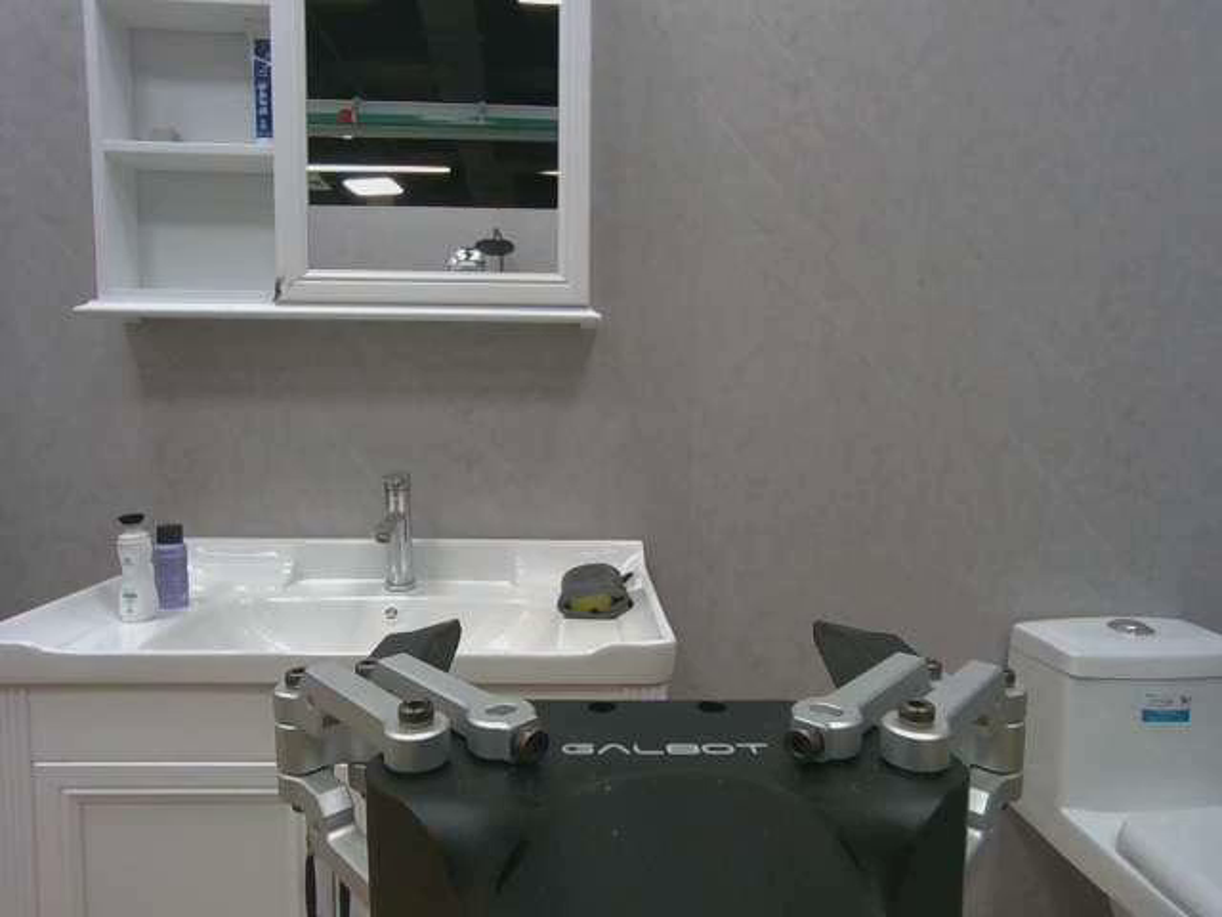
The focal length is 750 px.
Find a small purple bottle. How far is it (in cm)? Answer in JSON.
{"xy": [170, 566], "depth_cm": 106.0}
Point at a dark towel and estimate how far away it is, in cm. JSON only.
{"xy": [594, 593], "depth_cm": 106.7}
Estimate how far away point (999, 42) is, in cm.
123.3
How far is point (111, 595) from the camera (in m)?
1.026
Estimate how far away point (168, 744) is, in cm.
81.9
